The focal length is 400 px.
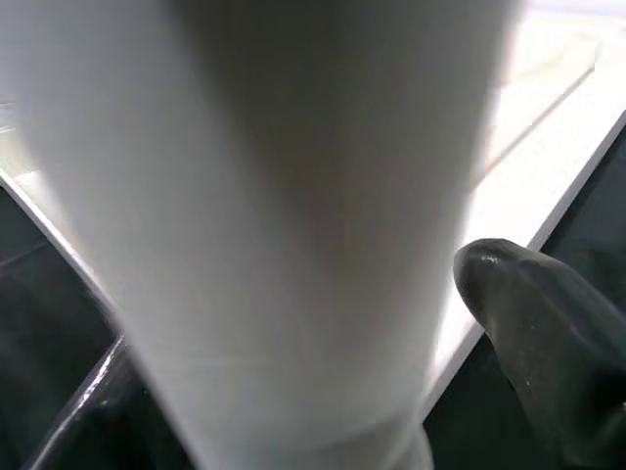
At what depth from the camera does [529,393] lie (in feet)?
0.23

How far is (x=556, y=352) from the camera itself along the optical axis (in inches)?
2.57

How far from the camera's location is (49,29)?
10.5cm

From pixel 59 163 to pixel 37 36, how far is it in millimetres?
39

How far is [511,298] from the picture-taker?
78mm

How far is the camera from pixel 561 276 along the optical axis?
0.232 feet

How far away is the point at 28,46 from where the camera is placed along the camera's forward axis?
106 mm

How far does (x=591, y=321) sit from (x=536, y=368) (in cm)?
1.3

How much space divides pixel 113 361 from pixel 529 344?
7.3cm

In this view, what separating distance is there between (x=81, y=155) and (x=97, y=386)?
0.290ft

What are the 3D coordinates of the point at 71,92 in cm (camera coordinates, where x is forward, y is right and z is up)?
(11.4, -7.0, 4.0)

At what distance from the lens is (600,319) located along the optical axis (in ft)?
0.20

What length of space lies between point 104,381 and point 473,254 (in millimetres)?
80

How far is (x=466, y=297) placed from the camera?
0.313 ft

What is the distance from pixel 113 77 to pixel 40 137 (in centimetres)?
3.3

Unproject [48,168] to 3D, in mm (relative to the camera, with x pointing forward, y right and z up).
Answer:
(137, -92, 21)

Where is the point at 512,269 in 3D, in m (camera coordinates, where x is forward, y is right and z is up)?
(0.079, 0.040, -0.008)

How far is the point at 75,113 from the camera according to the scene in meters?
0.12
